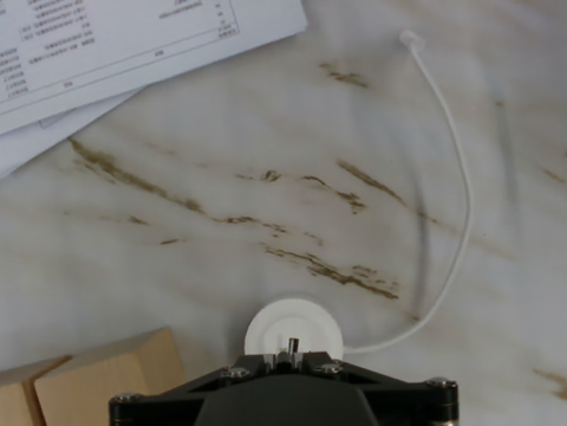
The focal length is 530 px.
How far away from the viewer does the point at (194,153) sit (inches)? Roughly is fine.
Approximately 13in.
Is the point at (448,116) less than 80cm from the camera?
Yes.
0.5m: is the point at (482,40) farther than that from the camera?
No.
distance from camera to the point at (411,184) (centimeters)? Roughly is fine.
Approximately 33cm.
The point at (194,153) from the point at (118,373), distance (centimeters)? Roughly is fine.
Approximately 14cm.
